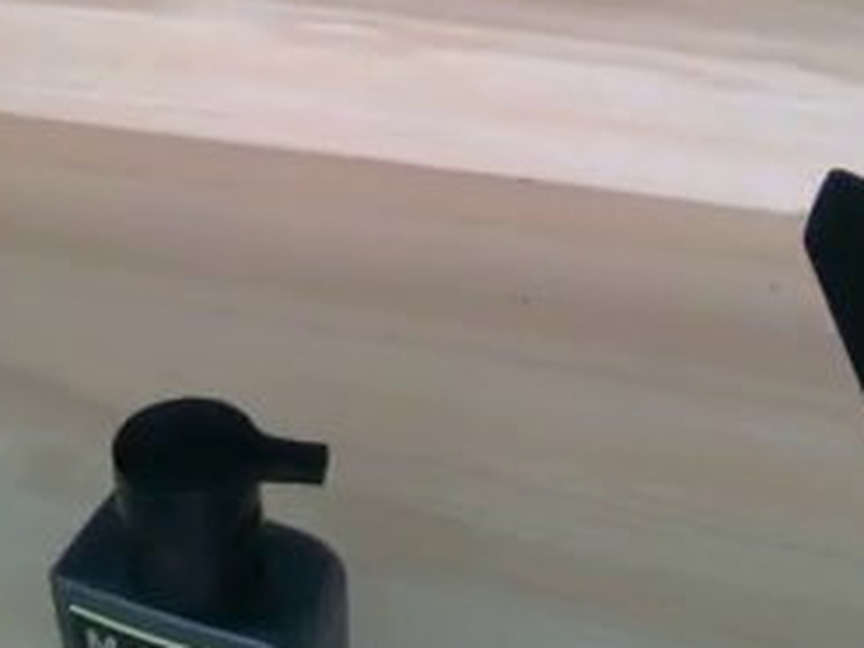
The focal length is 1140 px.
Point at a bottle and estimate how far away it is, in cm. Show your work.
Location: (197, 590)
Edges: (57, 619), (344, 619)
Apparent span = 344 - 57 = 287 px
Actual span ≈ 6.6 cm
Depth = focal length · actual span / apparent span = 1140 · 6.6 / 287 = 26.2 cm
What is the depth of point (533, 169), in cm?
54.4
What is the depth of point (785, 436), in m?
0.407
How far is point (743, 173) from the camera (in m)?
0.505
